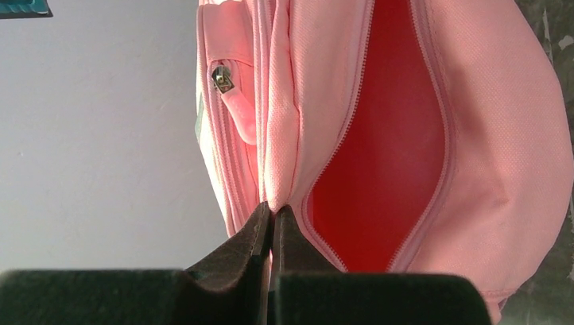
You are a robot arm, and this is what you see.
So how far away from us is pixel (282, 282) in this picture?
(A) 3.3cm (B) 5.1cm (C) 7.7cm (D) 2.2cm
A
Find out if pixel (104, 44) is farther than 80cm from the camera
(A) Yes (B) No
B
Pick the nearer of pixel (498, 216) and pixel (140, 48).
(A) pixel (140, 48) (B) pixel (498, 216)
B
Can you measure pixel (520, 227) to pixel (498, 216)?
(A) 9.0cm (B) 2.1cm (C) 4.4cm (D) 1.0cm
D
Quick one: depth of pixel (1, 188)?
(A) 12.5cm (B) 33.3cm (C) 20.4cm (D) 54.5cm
D
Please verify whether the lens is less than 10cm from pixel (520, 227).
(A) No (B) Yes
A
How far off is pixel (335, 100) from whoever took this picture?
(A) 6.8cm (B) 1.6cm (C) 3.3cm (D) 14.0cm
D
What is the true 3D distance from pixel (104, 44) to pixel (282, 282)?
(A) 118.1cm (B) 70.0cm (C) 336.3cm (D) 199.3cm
B
